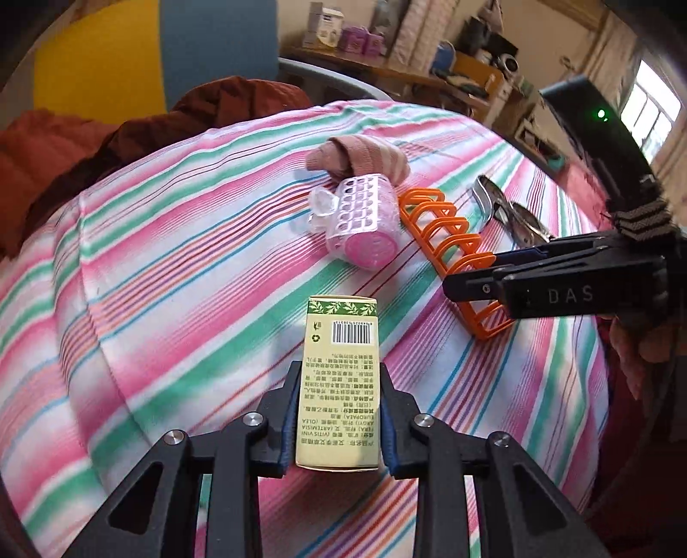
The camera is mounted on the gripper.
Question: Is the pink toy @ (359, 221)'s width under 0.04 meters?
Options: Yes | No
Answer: No

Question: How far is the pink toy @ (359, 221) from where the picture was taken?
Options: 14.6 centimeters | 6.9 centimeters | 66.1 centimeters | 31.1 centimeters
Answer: 14.6 centimeters

